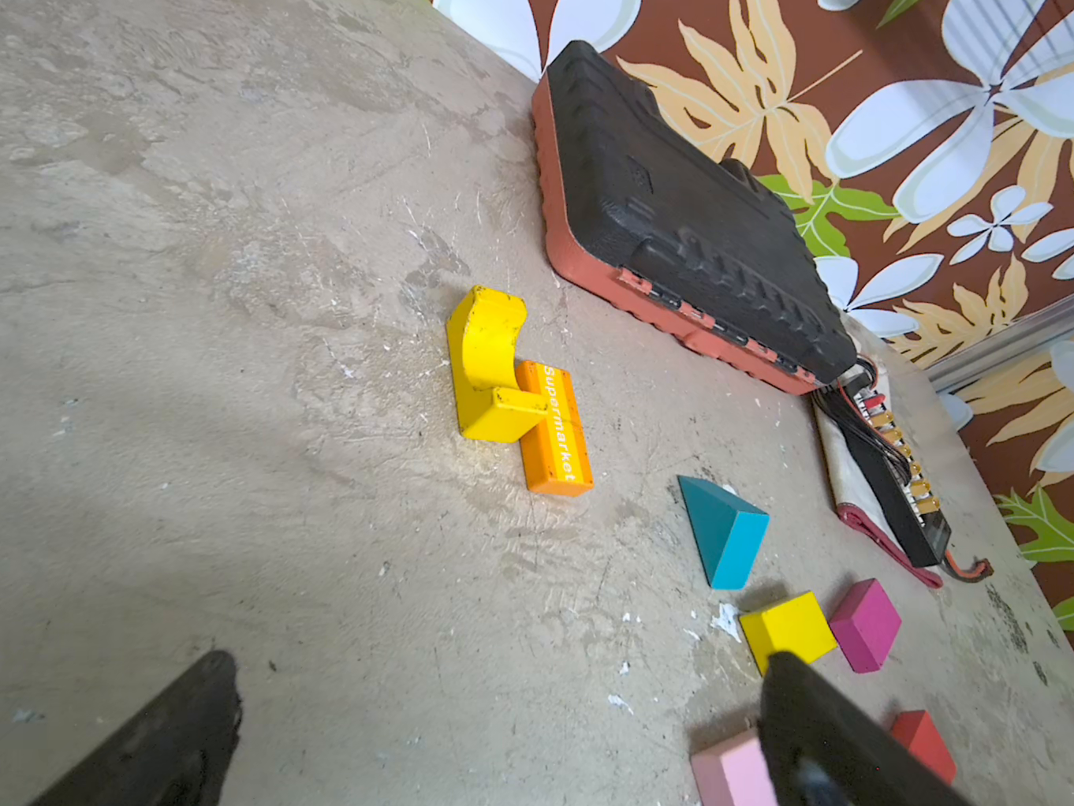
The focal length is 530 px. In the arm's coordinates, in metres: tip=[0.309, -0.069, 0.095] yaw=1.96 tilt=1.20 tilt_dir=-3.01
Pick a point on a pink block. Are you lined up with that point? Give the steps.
Pink block: at (732, 789)
Going straight down, the gripper lands at: (330, 743)
Gap right in the image ≈ 0.153 m
Gap up in the image ≈ -0.009 m
Image right, in the arm's axes = (cos(yaw), sin(yaw)) = (cos(1.96), sin(1.96)) = (-0.379, 0.925)
Image up, in the arm's axes = (-sin(yaw), cos(yaw)) = (-0.925, -0.379)
Move = gap right × image right + gap up × image up = 0.153 × (-0.379, 0.925) + (-0.009) × (-0.925, -0.379) = (-0.050, 0.145) m
Goal = tip + move = (0.309, -0.069) + (-0.050, 0.145) = (0.259, 0.076) m
Length of the move = √((-0.050)² + 0.145²) = 0.153 m
Lined up (within 0.02 m)? 0.153 ≥ 0.02, so no
